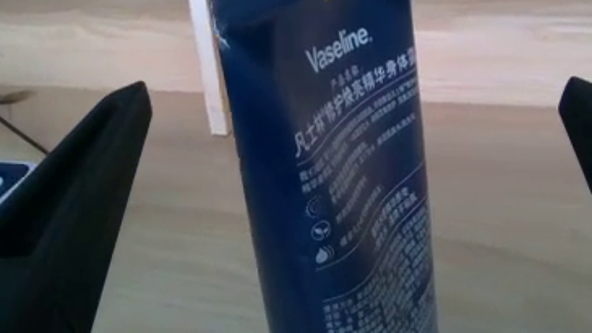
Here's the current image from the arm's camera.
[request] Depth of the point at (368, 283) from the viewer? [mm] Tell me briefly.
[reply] The camera is separated from the point at (368, 283) by 144 millimeters.
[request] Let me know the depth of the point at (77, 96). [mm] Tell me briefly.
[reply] The distance from the camera to the point at (77, 96) is 612 millimeters.
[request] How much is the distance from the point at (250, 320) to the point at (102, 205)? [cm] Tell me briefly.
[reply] The straight-line distance between the point at (250, 320) and the point at (102, 205) is 19.4 centimeters.
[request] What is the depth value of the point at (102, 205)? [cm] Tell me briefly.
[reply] The camera sees the point at (102, 205) at a depth of 9.6 centimeters.
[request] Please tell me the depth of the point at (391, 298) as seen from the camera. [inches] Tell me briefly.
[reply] The range from the camera to the point at (391, 298) is 6.0 inches.
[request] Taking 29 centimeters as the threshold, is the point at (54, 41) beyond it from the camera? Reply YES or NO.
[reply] YES.
